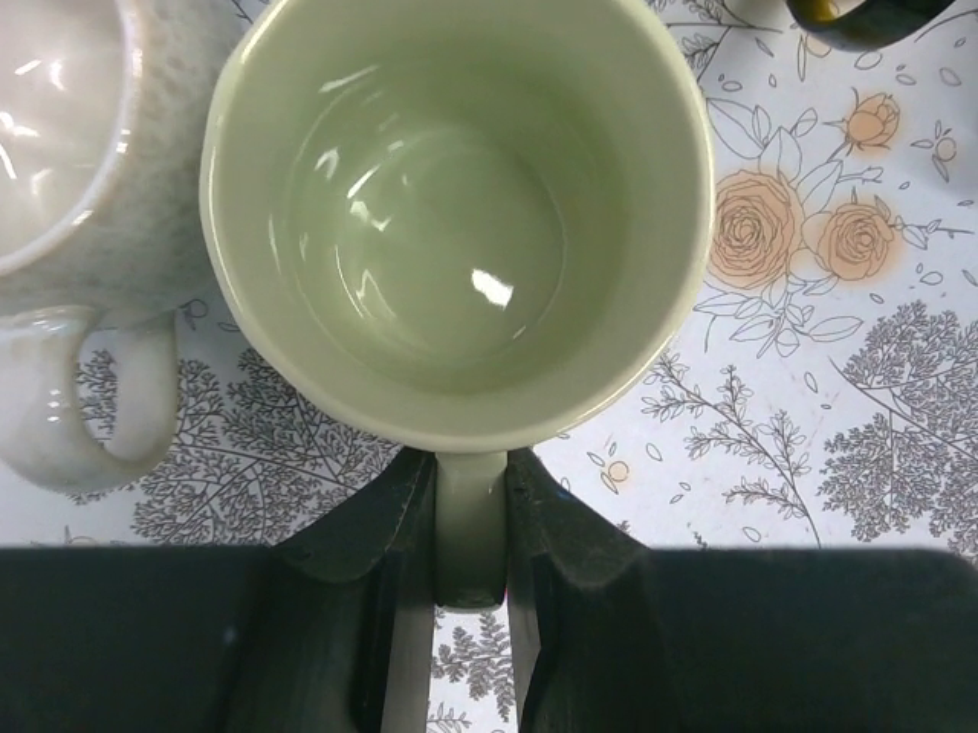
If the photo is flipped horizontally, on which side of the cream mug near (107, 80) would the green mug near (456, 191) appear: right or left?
left
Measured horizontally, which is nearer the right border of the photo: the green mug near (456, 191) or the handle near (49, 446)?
the green mug
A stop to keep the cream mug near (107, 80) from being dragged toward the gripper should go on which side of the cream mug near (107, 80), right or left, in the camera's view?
right
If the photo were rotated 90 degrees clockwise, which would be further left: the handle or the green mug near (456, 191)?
the handle
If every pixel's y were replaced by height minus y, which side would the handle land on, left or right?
left
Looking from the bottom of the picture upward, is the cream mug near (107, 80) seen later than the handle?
yes
